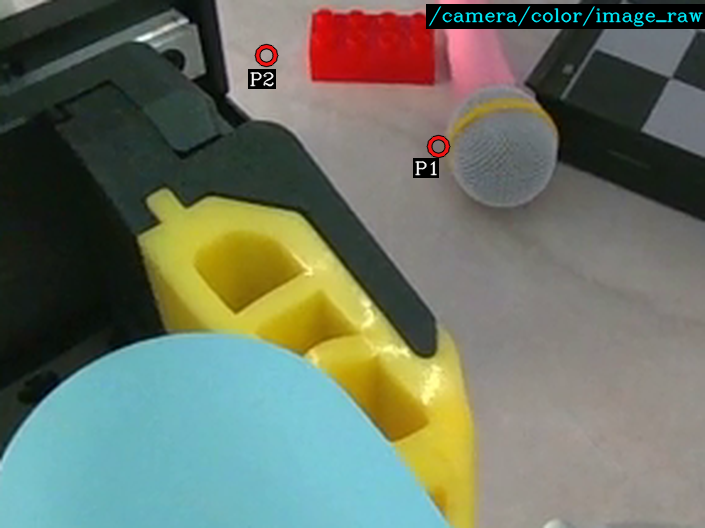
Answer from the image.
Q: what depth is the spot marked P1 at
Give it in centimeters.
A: 48.6 centimeters from the camera.
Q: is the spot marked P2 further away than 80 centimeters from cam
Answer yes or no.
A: no
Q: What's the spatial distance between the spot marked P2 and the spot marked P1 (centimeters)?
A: Looks like 10.8 centimeters.
